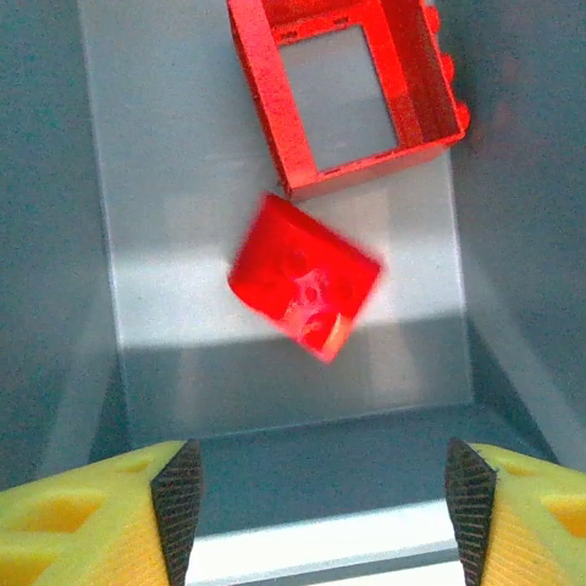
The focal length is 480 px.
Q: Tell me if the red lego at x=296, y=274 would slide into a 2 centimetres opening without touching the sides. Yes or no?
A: No
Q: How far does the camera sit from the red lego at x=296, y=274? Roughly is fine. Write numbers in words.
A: Sixteen centimetres
